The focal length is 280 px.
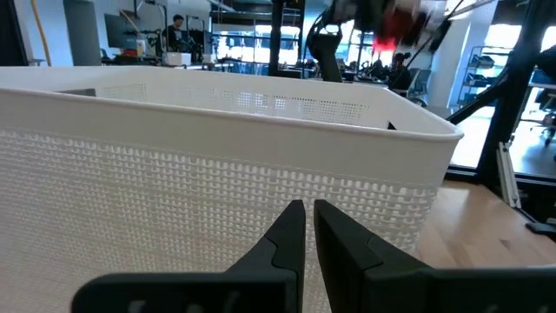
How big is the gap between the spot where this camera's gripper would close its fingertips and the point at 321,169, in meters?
0.028

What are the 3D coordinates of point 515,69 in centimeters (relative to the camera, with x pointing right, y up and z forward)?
(50.0, 19.1, 59.1)

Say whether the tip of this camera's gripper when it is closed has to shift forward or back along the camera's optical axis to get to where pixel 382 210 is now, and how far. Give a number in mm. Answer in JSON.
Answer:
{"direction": "forward", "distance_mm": 25}

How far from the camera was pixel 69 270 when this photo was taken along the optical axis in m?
0.204

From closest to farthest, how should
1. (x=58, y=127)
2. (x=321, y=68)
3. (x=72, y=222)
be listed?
1. (x=58, y=127)
2. (x=72, y=222)
3. (x=321, y=68)

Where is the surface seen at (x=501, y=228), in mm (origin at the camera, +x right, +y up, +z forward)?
(386, -119, 485)

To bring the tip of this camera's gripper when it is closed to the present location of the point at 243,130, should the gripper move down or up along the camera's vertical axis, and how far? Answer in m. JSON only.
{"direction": "up", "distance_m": 0.033}

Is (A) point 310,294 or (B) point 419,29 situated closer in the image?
(A) point 310,294

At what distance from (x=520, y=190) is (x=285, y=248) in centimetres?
82.1

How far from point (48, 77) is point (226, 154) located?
11.31 inches

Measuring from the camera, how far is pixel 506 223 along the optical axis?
1.648 feet

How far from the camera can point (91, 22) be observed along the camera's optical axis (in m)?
4.213

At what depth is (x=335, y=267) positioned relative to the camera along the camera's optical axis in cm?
7.8

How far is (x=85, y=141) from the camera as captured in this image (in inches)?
6.06

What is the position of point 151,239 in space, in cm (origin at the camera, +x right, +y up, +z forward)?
(-8.0, -4.9, 17.3)

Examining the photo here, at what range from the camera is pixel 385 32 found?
16.31 inches

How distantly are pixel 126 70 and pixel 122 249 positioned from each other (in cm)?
30.8

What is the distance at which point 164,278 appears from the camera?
1.38 inches

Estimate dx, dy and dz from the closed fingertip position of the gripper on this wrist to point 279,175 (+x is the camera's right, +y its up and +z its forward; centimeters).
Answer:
(-1.1, 1.2, 2.8)

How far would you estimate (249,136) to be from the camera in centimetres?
13.2

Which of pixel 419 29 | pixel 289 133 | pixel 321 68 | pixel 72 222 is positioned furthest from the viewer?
pixel 321 68

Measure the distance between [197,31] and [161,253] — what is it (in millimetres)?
5234

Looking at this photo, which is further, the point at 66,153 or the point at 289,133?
the point at 66,153

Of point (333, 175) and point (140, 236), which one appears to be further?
point (140, 236)

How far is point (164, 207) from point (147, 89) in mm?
336

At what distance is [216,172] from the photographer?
144mm

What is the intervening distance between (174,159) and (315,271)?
3.87 inches
